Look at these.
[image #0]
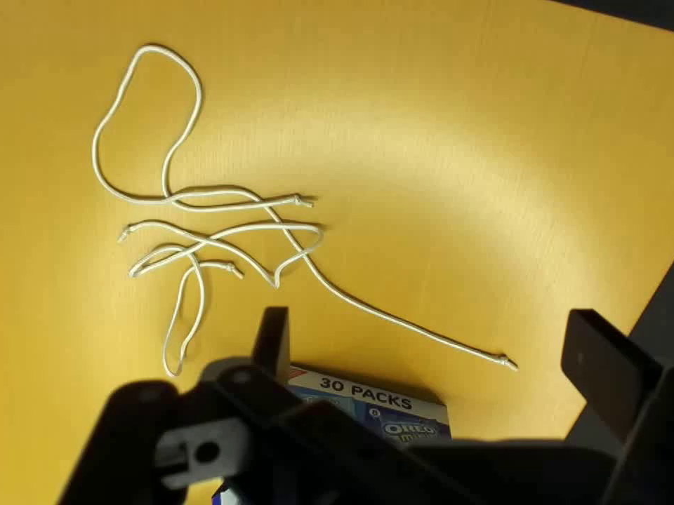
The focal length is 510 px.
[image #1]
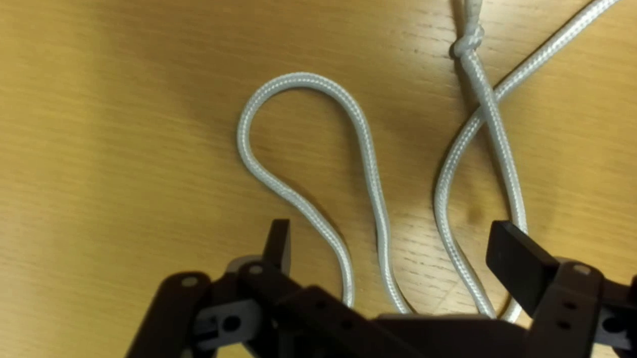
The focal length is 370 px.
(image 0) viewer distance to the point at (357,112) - 57 cm
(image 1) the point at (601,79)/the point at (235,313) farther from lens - The point at (601,79)
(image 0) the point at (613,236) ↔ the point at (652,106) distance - 14 cm
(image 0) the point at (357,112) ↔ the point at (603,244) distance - 32 cm
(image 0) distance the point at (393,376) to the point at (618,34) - 48 cm
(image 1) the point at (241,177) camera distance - 19 cm
